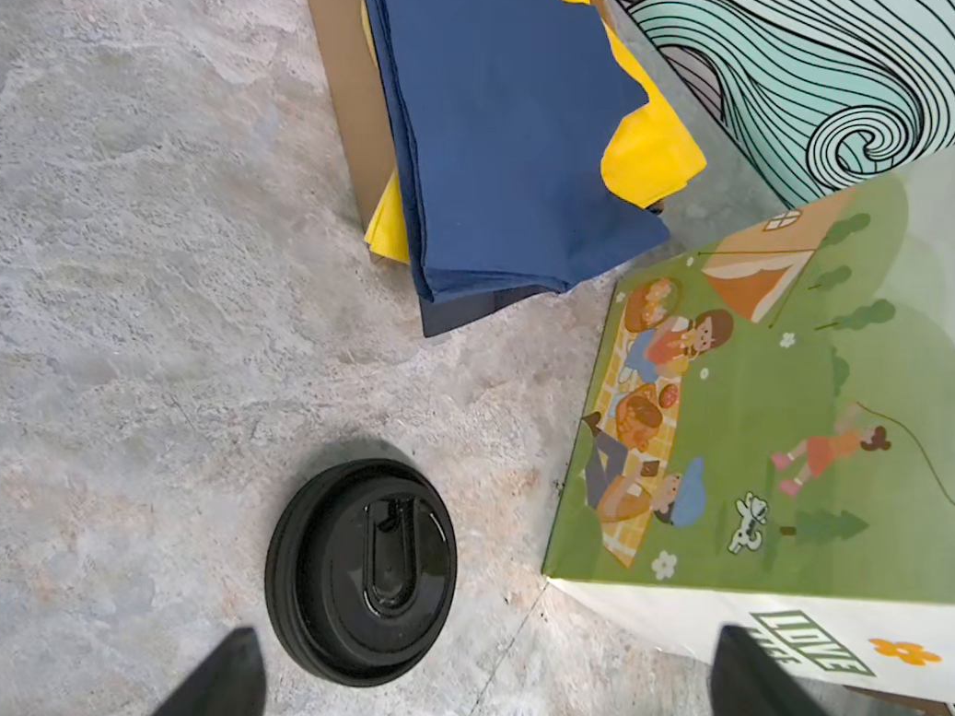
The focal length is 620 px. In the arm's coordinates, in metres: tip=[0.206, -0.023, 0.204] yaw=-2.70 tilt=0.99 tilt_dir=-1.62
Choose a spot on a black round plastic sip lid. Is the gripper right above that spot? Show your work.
Black round plastic sip lid: pixel (364, 555)
Going straight down, the gripper lands at: (182, 596)
Error right in the picture: about 0.064 m
Error up in the picture: about 0.013 m
Picture right, in the arm's axes = (cos(yaw), sin(yaw)) = (cos(-2.70), sin(-2.70)) = (-0.904, -0.427)
Picture up, in the arm's axes = (-sin(yaw), cos(yaw)) = (0.427, -0.904)
Move = error right * picture right + error up * picture up = 0.064 * (-0.904, -0.427) + 0.013 * (0.427, -0.904) = (-0.052, -0.039) m
New position = tip + move = (0.206, -0.023) + (-0.052, -0.039) = (0.154, -0.062) m
Distance to move = sqrt((-0.052)^2 + (-0.039)^2) = 0.065 m
Lined up (within 0.02 m)? 0.065 >= 0.02, so no
